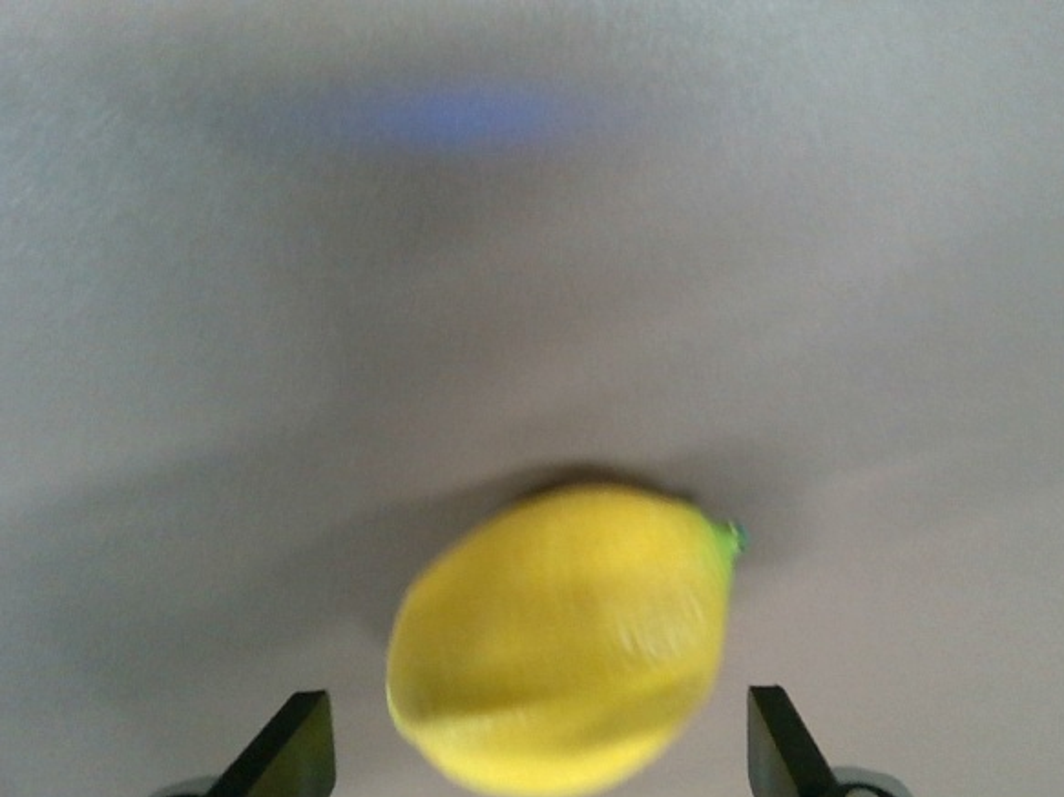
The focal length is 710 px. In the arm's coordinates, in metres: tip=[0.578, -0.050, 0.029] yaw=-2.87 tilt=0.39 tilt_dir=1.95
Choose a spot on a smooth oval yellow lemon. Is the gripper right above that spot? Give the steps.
Smooth oval yellow lemon: pixel (563, 639)
Where the gripper would land: (541, 697)
Gap right in the image ≈ 0.005 m
Gap up in the image ≈ 0.031 m
Image right, in the arm's axes = (cos(yaw), sin(yaw)) = (cos(-2.87), sin(-2.87)) = (-0.963, -0.268)
Image up, in the arm's axes = (-sin(yaw), cos(yaw)) = (0.268, -0.963)
Move = gap right × image right + gap up × image up = 0.005 × (-0.963, -0.268) + 0.031 × (0.268, -0.963) = (0.003, -0.031) m
Goal = tip + move = (0.578, -0.050) + (0.003, -0.031) = (0.581, -0.081) m
Length of the move = √(0.003² + (-0.031)²) = 0.031 m
Lined up (within 0.02 m)? 0.031 ≥ 0.02, so no
